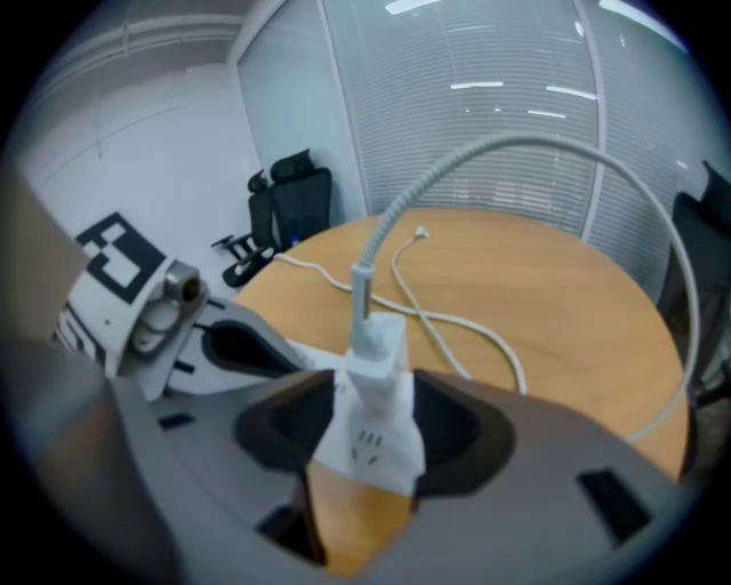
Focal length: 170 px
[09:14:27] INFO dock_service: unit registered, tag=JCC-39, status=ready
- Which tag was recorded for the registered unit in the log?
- The recorded tag was JCC-39.
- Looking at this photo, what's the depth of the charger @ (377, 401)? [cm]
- 9.9 cm
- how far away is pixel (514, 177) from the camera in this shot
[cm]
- 46.8 cm
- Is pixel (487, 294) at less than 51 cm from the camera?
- yes
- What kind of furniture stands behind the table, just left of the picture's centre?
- Black office chairs
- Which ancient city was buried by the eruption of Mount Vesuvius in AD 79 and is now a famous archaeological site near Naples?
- The Roman city of Pompeii was buried by the eruption.
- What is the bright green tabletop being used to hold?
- The tabletop isn't green; it is a light wood colour, and it holds a white power strip and cables.
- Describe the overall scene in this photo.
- A gripper is reaching over a round table in an office-like room, with a white plug and power strip between its jaws. White cables lie on the table or arch over it. Chairs and glass partitions with blinds are in the background.
